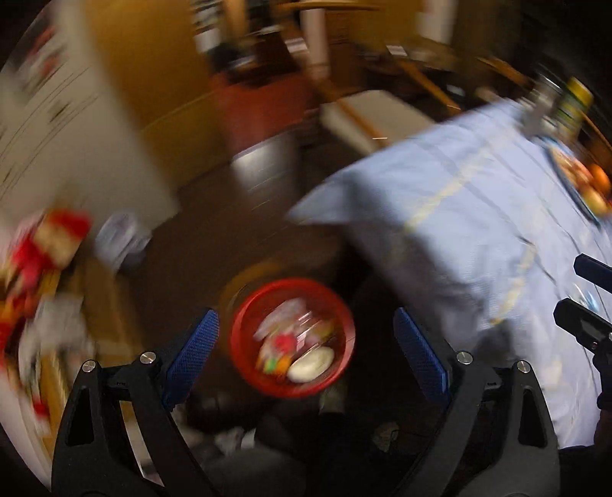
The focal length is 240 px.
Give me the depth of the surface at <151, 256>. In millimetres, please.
roughly 1116 mm
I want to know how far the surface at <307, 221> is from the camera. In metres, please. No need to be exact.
roughly 0.35 m
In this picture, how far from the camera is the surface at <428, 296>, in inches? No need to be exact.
roughly 10 in
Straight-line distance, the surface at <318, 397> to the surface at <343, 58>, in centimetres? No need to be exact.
roughly 140 cm
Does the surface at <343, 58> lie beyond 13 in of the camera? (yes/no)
yes
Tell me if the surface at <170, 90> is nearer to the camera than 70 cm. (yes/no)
no
